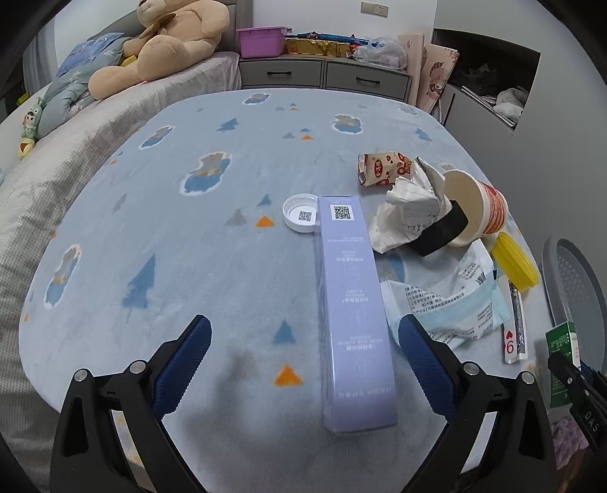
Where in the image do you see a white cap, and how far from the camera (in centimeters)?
(302,217), 21.0 centimeters

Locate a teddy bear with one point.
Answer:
[167, 42]

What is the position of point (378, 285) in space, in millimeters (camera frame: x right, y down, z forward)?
(40, 15, 125)

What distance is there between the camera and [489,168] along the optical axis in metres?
0.651

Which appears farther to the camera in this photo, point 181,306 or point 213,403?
point 181,306

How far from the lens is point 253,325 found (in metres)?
0.153

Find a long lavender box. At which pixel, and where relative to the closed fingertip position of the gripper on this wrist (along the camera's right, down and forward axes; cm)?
(351, 303), offset (2.4, -1.1, -1.2)

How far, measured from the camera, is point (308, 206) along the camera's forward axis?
0.219 m

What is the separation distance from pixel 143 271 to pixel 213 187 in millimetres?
117

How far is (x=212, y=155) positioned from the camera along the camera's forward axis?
0.900ft

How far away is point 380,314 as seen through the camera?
0.115 meters

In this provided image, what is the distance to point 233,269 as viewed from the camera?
0.582ft

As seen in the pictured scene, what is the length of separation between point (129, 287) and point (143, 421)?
0.165m

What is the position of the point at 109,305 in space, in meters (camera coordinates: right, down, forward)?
(-0.174, 0.041, 0.150)

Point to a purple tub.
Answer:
[262,42]

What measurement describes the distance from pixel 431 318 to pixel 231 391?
0.446ft

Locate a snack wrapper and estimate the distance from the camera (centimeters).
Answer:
[383, 169], 21.5 centimeters

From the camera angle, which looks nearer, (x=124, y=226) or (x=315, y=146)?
(x=124, y=226)

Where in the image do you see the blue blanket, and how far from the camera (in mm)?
(190,247), 189 mm

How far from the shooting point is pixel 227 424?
0.371 ft

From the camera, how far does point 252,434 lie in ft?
0.365

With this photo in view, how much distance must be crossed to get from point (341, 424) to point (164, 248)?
195 mm

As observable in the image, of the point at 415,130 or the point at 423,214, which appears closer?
the point at 423,214
